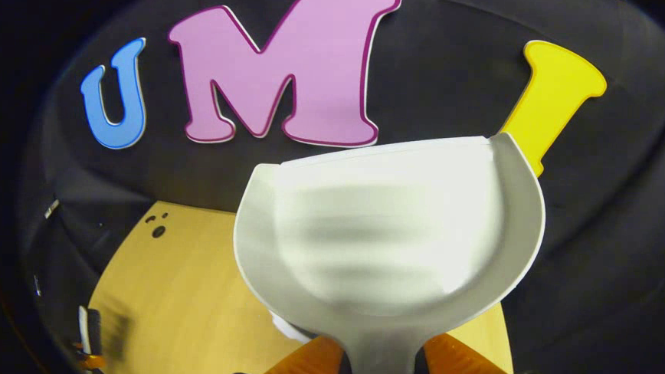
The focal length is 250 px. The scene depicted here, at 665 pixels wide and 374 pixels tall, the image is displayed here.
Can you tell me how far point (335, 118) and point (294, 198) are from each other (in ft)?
0.615

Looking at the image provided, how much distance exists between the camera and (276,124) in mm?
356

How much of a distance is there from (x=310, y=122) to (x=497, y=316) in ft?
1.717

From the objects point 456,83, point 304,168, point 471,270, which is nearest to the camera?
point 471,270

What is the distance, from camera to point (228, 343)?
1.071 ft

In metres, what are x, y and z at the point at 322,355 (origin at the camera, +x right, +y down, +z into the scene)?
(-0.009, 0.086, 0.088)

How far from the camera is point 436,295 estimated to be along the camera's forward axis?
11.6cm

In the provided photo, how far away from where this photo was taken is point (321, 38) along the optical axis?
238 mm

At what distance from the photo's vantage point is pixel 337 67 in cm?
26.6

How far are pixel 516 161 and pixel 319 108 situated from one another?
0.848 feet

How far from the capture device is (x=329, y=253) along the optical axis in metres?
0.155

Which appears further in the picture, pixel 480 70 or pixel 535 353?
pixel 535 353

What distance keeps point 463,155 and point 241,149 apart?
0.365 metres

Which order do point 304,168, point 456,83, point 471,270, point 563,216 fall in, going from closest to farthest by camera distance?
point 471,270 → point 304,168 → point 456,83 → point 563,216

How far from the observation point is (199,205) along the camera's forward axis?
611 mm

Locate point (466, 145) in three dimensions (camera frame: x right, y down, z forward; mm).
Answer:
(89, -35, 148)

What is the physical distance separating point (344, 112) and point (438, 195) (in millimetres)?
216

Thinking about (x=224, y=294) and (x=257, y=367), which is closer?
(x=257, y=367)

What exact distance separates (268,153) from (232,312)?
33.7 centimetres

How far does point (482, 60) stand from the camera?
21.5 cm

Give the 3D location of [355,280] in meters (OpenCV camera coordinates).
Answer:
(0.013, 0.065, 0.140)

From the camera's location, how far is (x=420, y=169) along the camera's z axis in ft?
0.505
